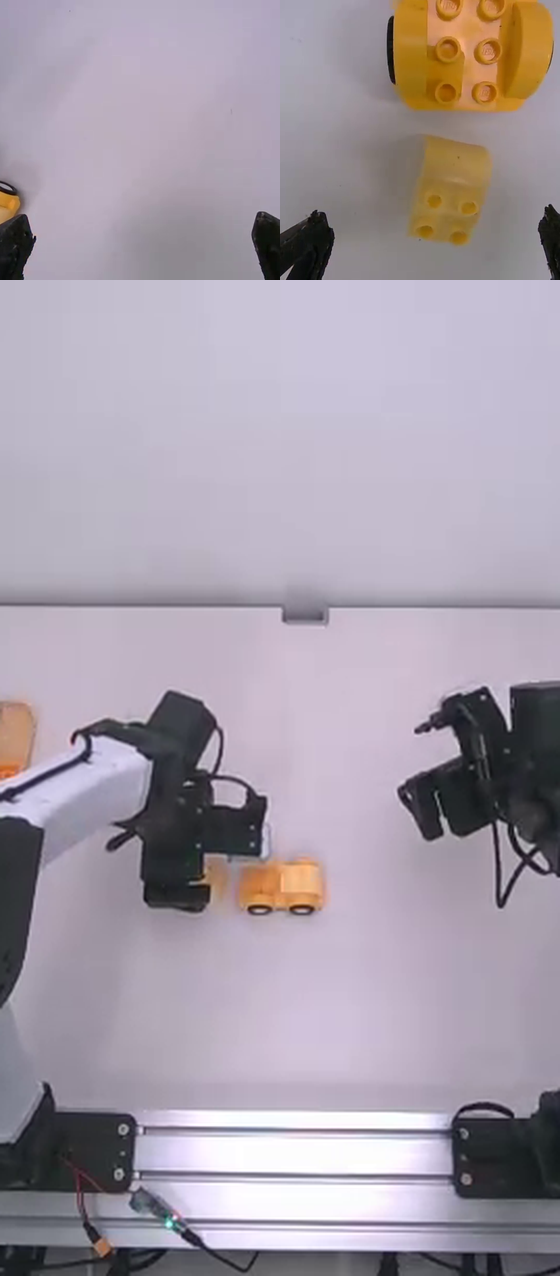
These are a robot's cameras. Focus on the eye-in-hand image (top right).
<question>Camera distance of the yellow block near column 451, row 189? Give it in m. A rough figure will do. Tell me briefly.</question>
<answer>In camera coordinates, the yellow block near column 451, row 189 has a depth of 0.10 m.</answer>
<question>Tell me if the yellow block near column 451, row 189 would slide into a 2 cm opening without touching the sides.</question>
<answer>No</answer>
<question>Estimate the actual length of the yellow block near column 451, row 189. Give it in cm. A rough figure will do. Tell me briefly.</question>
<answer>Taking its longest dimension, the yellow block near column 451, row 189 measures about 5 cm.</answer>
